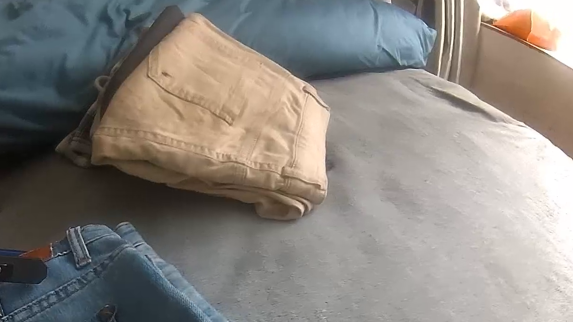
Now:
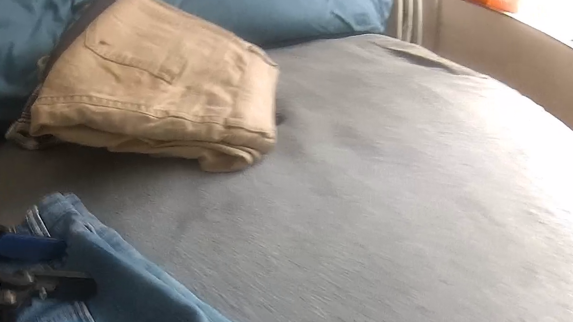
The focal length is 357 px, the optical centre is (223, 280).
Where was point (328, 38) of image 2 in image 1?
[373, 71]
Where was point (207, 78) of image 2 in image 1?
[266, 121]
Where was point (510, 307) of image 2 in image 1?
out of view
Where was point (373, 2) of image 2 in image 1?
[418, 35]
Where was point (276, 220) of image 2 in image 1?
[325, 276]
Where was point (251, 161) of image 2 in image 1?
[304, 212]
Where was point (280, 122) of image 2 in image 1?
[329, 170]
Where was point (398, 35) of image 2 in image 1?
[438, 68]
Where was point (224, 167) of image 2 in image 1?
[279, 215]
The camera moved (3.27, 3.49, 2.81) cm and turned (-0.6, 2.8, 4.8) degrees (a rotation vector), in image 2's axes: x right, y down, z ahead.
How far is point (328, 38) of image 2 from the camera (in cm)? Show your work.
Match in image 1: (373, 71)
Lens distortion: too large to triangulate
Depth by eye: about 62.3 cm
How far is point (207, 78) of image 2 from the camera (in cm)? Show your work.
Match in image 1: (266, 121)
Lens distortion: too large to triangulate
Depth by eye: about 35.1 cm
